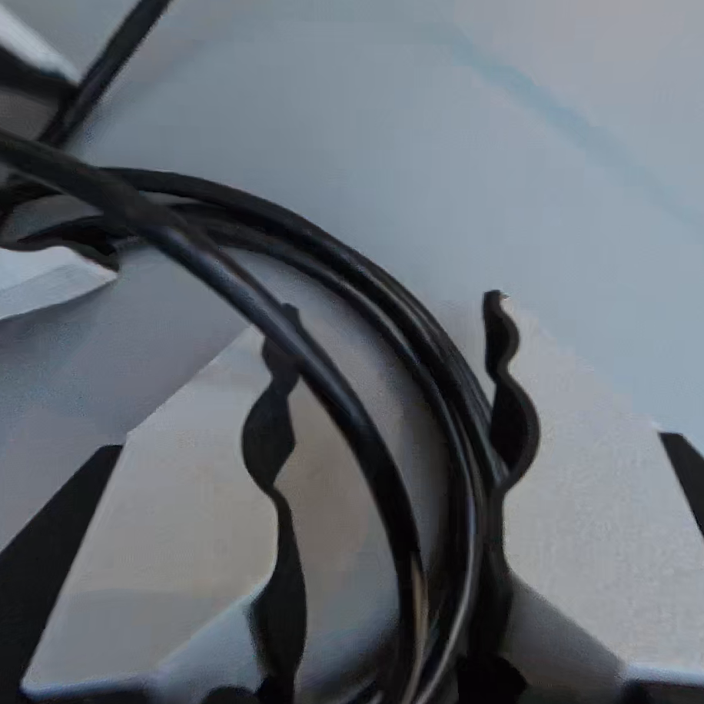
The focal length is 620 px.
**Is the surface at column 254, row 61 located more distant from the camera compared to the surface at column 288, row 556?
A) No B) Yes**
B

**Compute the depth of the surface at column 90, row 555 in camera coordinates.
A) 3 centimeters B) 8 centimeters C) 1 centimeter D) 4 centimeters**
B

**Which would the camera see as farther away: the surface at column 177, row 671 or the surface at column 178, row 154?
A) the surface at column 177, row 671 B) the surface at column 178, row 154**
B

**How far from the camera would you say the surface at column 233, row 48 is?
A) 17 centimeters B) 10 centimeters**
A

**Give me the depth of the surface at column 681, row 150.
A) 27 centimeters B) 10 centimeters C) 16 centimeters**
C

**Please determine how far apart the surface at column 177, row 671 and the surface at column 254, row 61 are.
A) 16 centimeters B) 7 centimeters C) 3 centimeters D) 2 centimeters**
A

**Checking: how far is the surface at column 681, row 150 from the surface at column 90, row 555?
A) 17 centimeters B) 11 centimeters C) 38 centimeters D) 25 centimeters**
A

